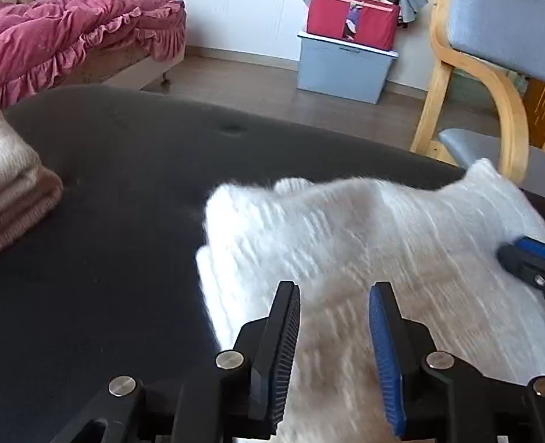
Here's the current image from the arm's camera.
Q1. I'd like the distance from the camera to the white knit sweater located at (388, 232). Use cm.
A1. 17.9 cm from the camera.

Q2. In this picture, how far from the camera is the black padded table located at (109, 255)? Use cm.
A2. 22.5 cm, roughly.

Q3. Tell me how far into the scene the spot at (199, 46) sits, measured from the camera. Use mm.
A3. It's about 2218 mm away.

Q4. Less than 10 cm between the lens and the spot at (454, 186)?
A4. no

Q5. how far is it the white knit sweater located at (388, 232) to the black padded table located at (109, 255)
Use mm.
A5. roughly 178 mm

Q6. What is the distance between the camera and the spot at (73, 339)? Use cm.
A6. That's 17.5 cm.

